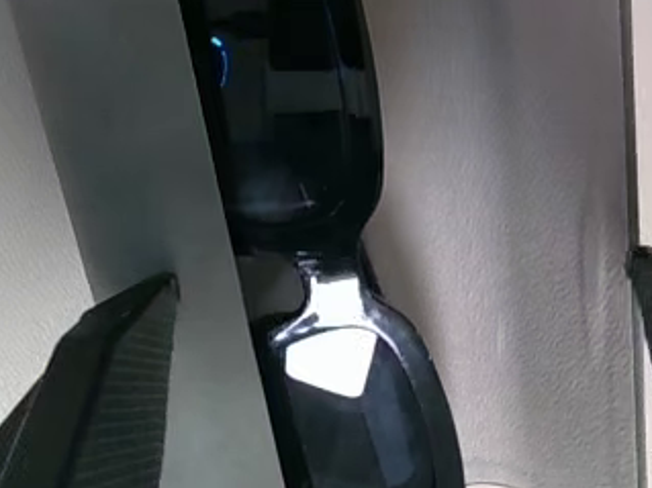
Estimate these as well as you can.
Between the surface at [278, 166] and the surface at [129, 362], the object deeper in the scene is the surface at [278, 166].
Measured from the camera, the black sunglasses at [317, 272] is 0.138 m away.
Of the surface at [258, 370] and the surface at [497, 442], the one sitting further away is the surface at [497, 442].
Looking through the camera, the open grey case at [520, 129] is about 0.153 m away.
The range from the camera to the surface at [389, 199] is 0.172 m.
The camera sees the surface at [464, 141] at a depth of 0.169 m.
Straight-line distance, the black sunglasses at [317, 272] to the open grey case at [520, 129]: 0.049 m.
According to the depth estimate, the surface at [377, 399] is 0.147 m from the camera.
